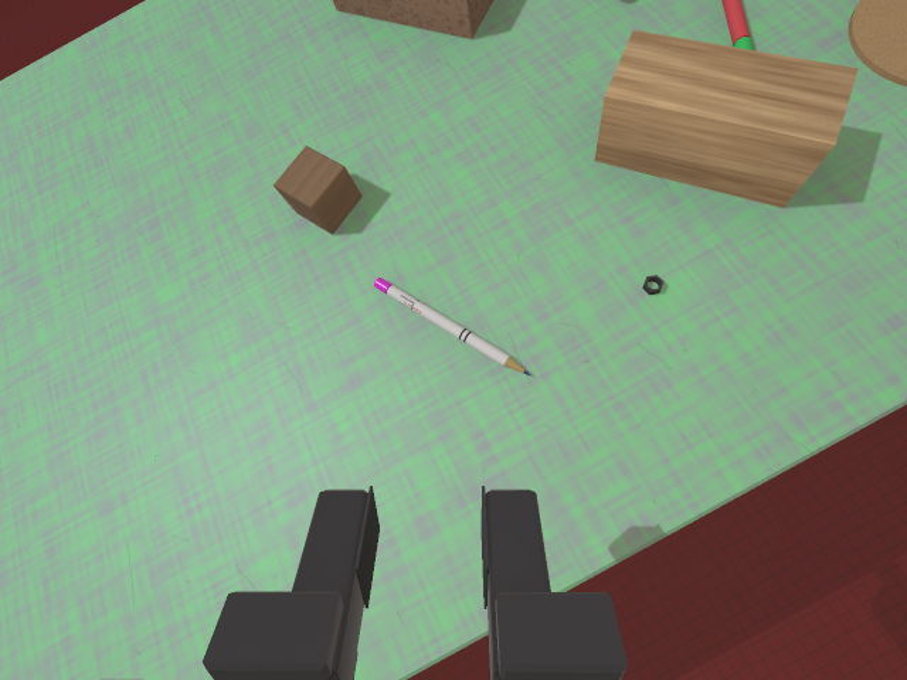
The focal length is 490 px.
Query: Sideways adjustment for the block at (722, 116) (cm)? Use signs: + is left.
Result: -14
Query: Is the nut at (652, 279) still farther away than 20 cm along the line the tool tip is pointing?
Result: no
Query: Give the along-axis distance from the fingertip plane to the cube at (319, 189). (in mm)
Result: 217
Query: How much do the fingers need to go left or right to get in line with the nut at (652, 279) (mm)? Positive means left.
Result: -119
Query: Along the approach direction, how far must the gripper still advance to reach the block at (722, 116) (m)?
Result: 0.19
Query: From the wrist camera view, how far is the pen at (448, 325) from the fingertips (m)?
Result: 0.16
